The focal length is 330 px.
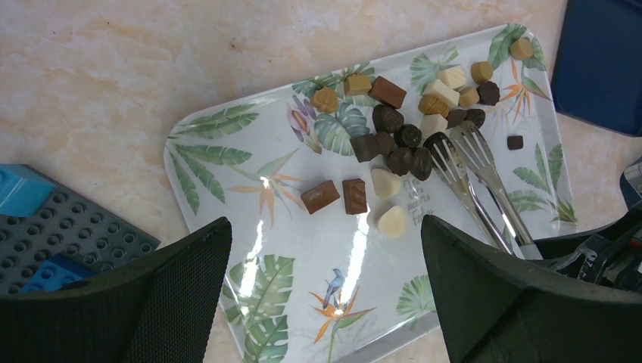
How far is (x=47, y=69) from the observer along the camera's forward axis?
10.77 inches

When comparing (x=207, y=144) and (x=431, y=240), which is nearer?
(x=431, y=240)

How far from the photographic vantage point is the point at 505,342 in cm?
8.0

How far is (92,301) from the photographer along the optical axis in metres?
0.061

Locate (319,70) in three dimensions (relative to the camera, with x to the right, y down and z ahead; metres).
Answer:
(-0.008, -0.115, 0.339)

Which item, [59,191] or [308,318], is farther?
[308,318]

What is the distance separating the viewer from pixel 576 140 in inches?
17.54

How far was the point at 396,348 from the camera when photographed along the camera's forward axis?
14.39 inches

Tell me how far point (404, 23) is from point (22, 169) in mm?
386

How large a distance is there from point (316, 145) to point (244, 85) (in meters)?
0.093

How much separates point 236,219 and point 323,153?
4.30 inches

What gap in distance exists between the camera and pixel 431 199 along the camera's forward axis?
1.236ft

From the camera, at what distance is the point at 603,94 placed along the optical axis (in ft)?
1.481

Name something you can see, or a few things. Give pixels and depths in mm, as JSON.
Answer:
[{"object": "leaf-print tray", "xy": [227, 151], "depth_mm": 314}, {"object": "chocolate", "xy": [409, 136], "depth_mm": 348}]

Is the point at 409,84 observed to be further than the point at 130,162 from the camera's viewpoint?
Yes

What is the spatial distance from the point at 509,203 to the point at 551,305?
330mm

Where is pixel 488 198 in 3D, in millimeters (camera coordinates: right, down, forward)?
(188, 20, 377)

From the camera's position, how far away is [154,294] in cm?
8.3
